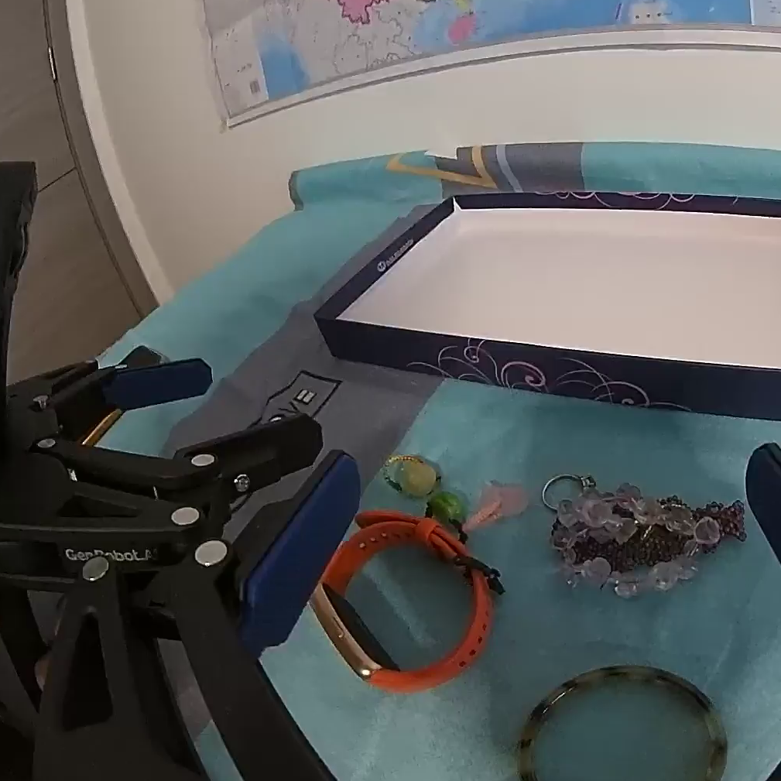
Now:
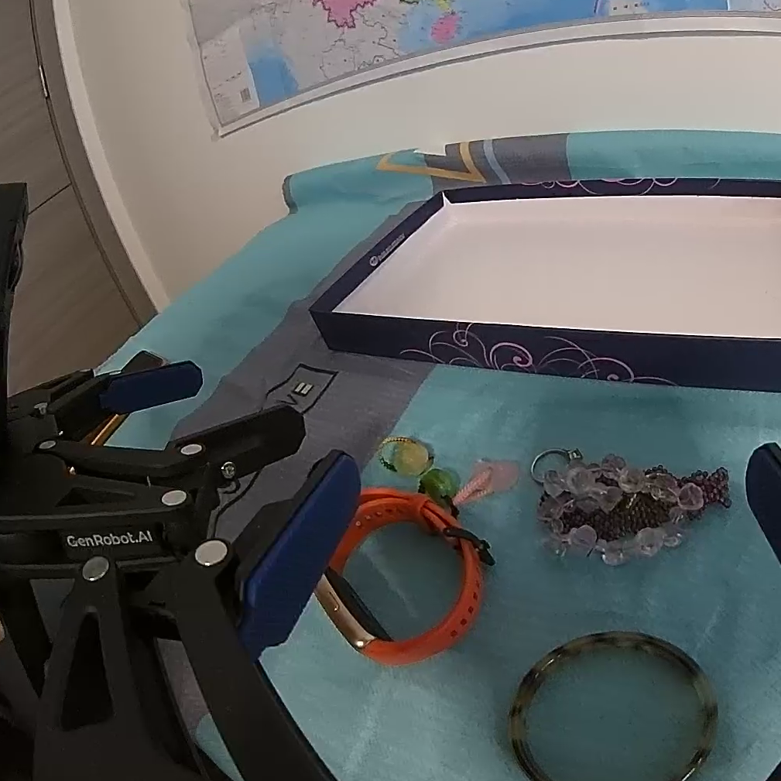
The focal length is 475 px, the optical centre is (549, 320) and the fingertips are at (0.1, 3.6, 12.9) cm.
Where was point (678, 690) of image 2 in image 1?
[687, 723]
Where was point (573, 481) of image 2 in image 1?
[590, 513]
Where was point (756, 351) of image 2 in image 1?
[774, 380]
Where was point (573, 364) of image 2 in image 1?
[588, 386]
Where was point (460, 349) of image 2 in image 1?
[470, 365]
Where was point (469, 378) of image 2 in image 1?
[479, 395]
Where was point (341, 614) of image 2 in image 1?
[346, 642]
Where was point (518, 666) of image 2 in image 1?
[528, 698]
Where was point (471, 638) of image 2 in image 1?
[480, 669]
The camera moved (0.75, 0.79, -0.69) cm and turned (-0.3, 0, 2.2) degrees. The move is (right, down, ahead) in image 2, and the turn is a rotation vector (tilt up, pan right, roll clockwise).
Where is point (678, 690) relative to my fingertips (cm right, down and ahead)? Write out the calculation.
Match in image 1: (687, 723)
Lens distortion: too large to triangulate
Depth by eye ≈ 10.9 cm
Right of the camera ≈ 3.9 cm
Down from the camera ≈ 11.3 cm
Offset = (right, down, depth) − fingertips = (3.9, 11.3, 10.9) − (0.1, 3.6, 12.9) = (3.8, 7.7, -2.0) cm
Between the fingers? no
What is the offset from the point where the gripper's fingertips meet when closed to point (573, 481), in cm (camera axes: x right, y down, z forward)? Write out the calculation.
Match in image 1: (590, 513)
Lens distortion: too large to triangulate
Depth by eye ≈ 17.7 cm
Right of the camera ≈ 0.9 cm
Down from the camera ≈ 6.2 cm
Offset = (right, down, depth) − fingertips = (0.9, 6.2, 17.7) − (0.1, 3.6, 12.9) = (0.8, 2.6, 4.8) cm
Between the fingers? no
